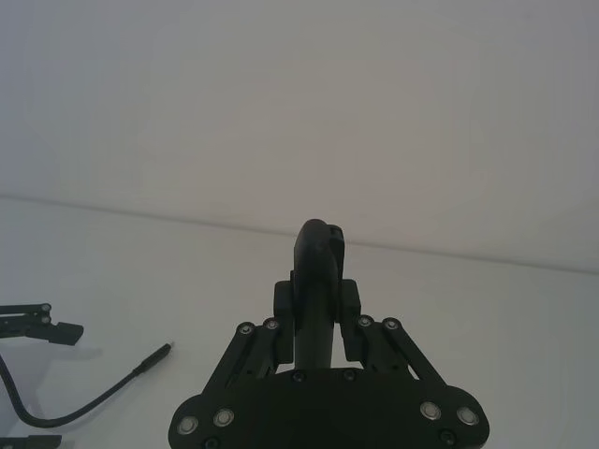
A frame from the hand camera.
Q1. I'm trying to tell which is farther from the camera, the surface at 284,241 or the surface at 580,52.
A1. surface at 284,241

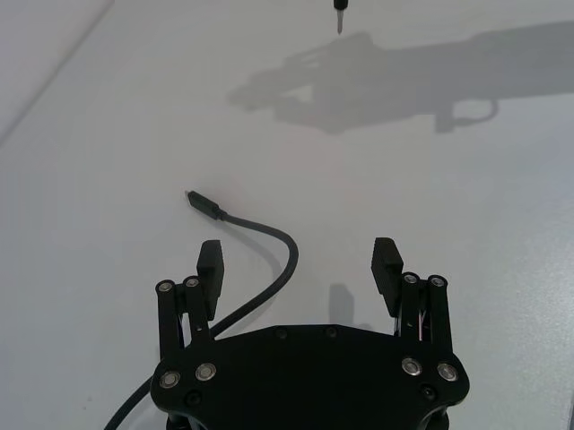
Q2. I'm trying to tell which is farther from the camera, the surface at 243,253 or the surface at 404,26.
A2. surface at 404,26

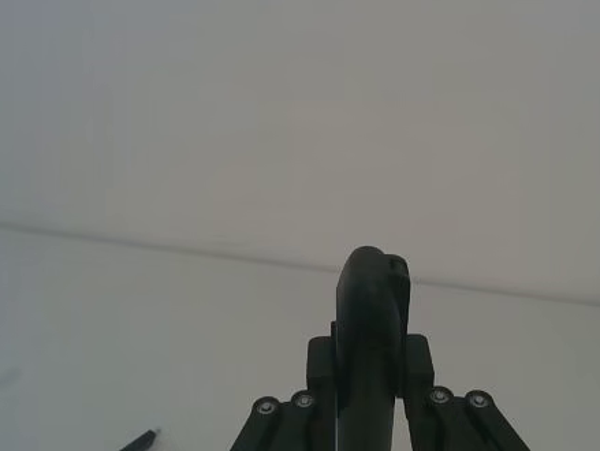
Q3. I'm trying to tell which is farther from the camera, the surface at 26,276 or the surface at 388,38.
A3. surface at 26,276

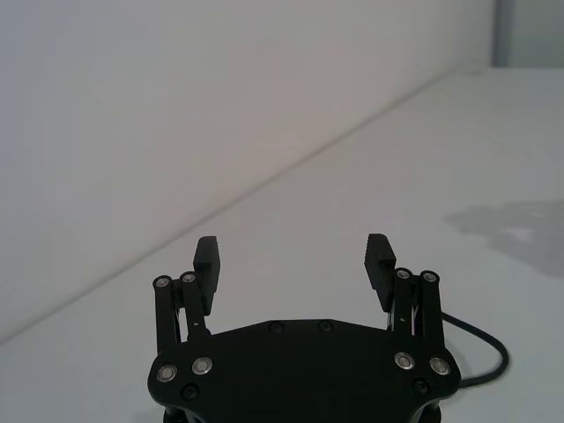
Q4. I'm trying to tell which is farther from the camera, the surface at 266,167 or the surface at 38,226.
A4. surface at 266,167

